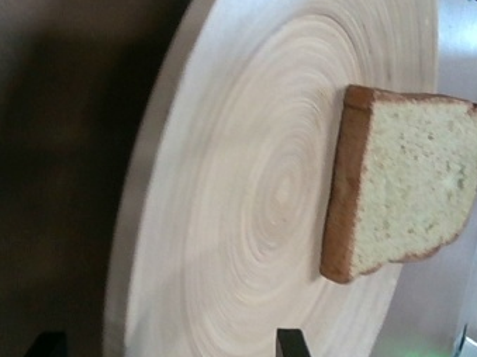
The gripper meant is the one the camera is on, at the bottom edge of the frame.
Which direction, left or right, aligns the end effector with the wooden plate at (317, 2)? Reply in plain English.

Right!

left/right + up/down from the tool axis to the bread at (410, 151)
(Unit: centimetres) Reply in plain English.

Move 13.2 cm right and 4.7 cm up.

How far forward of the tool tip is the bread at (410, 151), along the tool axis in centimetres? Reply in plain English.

16.7 cm from the fingertips.

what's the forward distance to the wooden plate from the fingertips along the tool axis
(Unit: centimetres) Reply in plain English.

Something like 8.9 cm.

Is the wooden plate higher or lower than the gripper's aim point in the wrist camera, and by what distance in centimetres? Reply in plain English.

Jog 12.0 cm up.

